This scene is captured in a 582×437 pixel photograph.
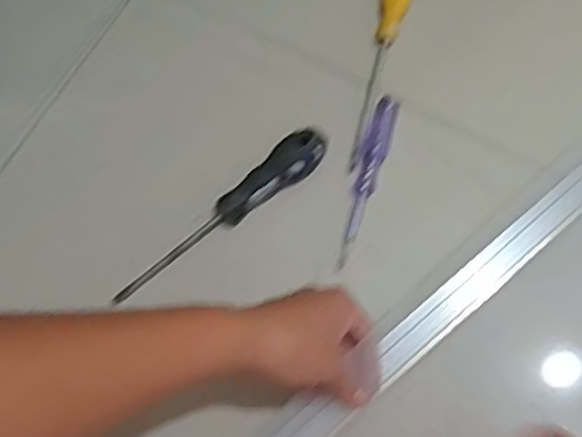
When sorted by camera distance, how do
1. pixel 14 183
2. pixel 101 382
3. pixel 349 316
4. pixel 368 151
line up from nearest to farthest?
pixel 101 382 → pixel 349 316 → pixel 368 151 → pixel 14 183

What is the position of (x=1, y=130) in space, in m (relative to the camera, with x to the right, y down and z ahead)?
(-0.252, -0.077, 0.635)

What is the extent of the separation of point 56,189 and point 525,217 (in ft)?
1.35

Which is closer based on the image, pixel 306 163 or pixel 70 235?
pixel 306 163

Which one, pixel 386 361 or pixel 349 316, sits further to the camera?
pixel 386 361

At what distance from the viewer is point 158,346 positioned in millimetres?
350

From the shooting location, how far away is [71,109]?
642 millimetres

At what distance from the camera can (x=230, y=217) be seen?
1.857ft

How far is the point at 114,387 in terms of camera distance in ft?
1.09

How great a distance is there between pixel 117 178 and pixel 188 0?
7.16 inches

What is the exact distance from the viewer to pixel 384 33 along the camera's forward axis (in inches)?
23.33

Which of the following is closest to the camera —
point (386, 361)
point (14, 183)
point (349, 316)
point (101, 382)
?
point (101, 382)

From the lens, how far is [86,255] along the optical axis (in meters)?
0.64

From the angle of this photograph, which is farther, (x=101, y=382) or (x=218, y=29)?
(x=218, y=29)

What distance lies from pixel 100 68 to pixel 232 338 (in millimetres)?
366

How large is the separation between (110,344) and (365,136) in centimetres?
30.6

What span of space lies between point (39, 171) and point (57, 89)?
7.7 cm

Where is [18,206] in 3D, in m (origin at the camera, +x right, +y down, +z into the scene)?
(-0.235, -0.010, 0.628)

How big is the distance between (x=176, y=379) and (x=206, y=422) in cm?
18.0

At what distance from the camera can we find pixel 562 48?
69.7 centimetres

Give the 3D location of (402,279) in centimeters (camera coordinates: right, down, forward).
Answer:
(9.2, 5.0, 55.3)

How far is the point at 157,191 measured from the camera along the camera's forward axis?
25.83 inches

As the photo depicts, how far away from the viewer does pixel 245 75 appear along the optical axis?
66.2 cm
